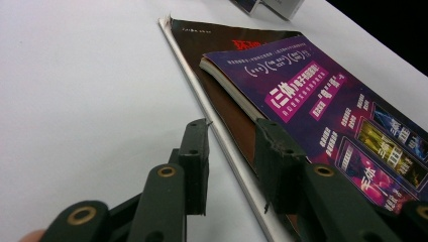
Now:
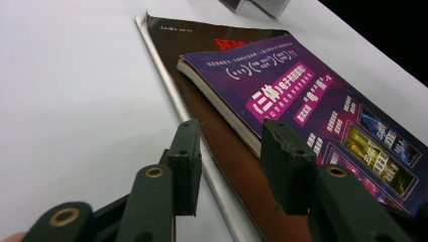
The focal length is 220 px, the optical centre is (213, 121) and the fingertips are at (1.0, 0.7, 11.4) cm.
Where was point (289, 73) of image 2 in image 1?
[303, 71]
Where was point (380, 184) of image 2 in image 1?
[394, 176]
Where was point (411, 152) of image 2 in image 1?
[425, 148]
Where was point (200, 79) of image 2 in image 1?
[222, 75]
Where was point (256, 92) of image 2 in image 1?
[273, 88]
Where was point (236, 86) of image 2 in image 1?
[255, 82]
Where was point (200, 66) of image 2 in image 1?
[221, 63]
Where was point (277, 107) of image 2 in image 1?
[293, 102]
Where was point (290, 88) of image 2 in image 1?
[304, 85]
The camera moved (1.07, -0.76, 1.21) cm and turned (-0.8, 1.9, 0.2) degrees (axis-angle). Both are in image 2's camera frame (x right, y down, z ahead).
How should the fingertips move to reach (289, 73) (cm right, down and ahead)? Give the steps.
In image 1: (303, 71)
Lens distortion: small
Corrected for the turn = (303, 71) rotated by (0.8, -1.9, -0.2) degrees = (295, 68)
Shift in x = 295 - 289 = 6 px, too small to triangulate
Depth ≈ 21.1 cm
Right of the camera = (x - centre x) × depth / focal length = (289 - 213) × 21.1 / 220 = 7.3 cm
Down from the camera = (y - centre y) × depth / focal length = (73 - 121) × 21.1 / 220 = -4.6 cm
From the fingertips = (right, down, depth) - fingertips = (7.3, -4.6, 21.1) - (1.0, 0.7, 11.4) = (6.3, -5.3, 9.7) cm
Between the fingers? no
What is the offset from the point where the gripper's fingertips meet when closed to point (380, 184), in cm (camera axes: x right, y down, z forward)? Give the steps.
In image 1: (394, 176)
Lens distortion: small
Corrected for the turn = (394, 176) rotated by (0.8, -1.9, -0.2) degrees = (382, 171)
Shift in y = 171 - 184 = -13 px
Pixels from centre = 171 - 121 = 50 px
Depth = (focal length × move down - pixels from centre × move ahead) / shift = (220 × (-0.76) - 50 × 1.21) / (-13) = (-167.2 - 60.5) / (-13) = -227.7 / (-13) = 17.5 cm
Right of the camera = (x - centre x) × depth / focal length = (380 - 213) × 17.5 / 220 = 13.3 cm
Down from the camera = (y - centre y) × depth / focal length = (184 - 121) × 17.5 / 220 = 5.0 cm
From the fingertips = (right, down, depth) - fingertips = (13.3, 5.0, 17.5) - (1.0, 0.7, 11.4) = (12.3, 4.3, 6.1) cm
Between the fingers? no
